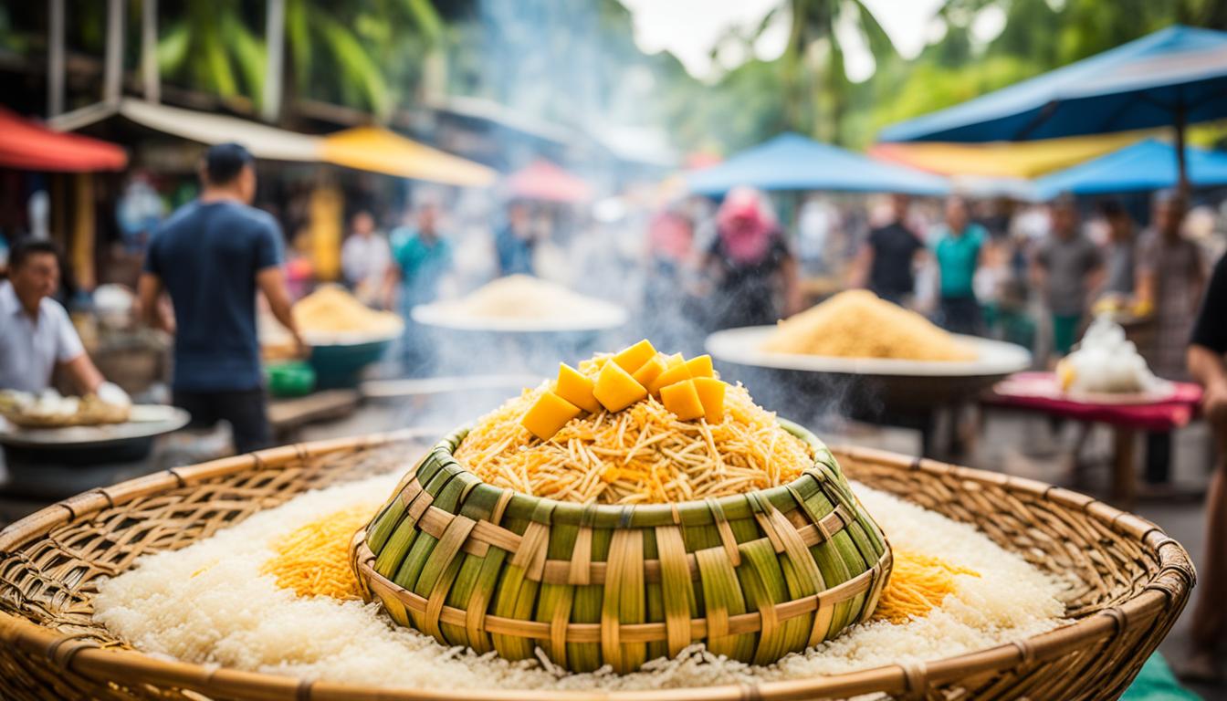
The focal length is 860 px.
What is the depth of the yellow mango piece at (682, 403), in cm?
145.6
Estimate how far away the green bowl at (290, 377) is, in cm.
621.1
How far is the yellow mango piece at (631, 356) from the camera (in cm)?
157.8
